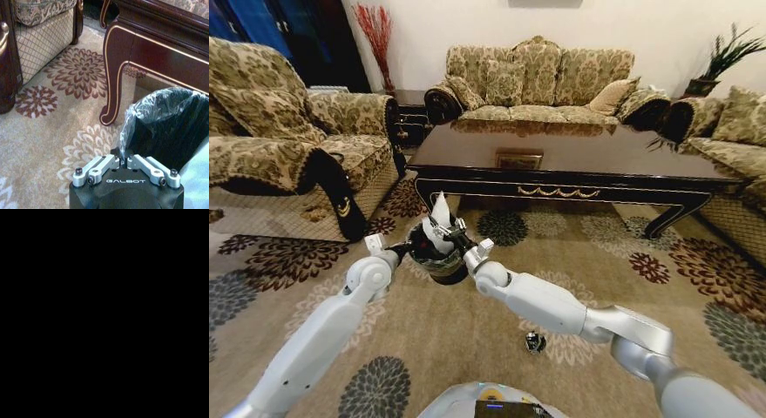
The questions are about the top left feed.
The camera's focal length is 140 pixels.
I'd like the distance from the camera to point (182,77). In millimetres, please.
approx. 569 mm

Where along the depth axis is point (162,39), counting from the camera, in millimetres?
approx. 532 mm

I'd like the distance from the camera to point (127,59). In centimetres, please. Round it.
approx. 60 cm

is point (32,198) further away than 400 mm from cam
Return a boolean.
true

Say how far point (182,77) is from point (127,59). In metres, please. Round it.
approx. 0.24 m

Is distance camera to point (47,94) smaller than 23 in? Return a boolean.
false

